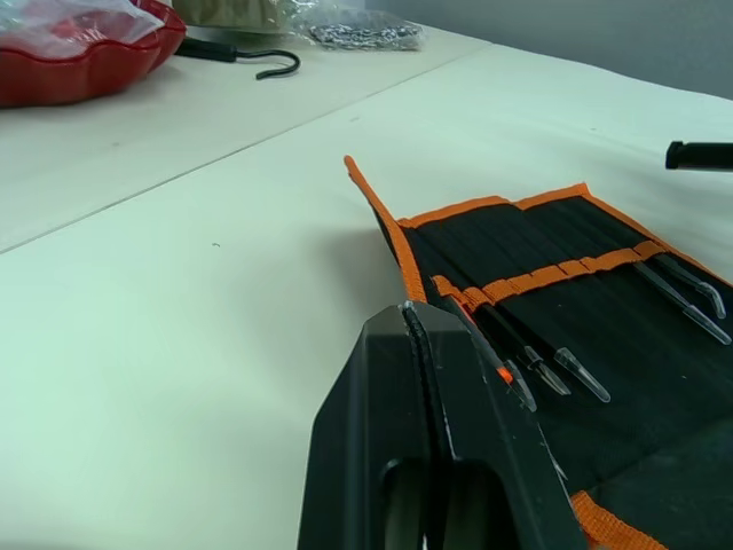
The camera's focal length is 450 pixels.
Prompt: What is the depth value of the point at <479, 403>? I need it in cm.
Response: 6.2 cm

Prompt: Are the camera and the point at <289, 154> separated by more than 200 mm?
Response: yes

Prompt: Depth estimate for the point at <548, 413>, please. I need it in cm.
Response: 16.4 cm

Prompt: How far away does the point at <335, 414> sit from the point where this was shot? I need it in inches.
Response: 2.5 in

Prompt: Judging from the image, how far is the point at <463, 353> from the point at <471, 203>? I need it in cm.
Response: 21.5 cm

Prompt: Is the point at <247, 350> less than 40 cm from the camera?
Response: yes

